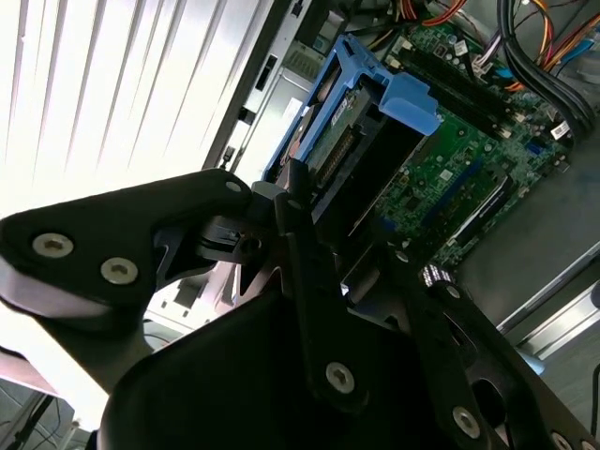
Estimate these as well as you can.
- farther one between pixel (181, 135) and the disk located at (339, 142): pixel (181, 135)
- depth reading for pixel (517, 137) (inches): 17
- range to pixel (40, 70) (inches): 18
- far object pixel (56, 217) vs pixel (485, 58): pixel (485, 58)
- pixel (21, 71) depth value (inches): 18
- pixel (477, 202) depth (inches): 16
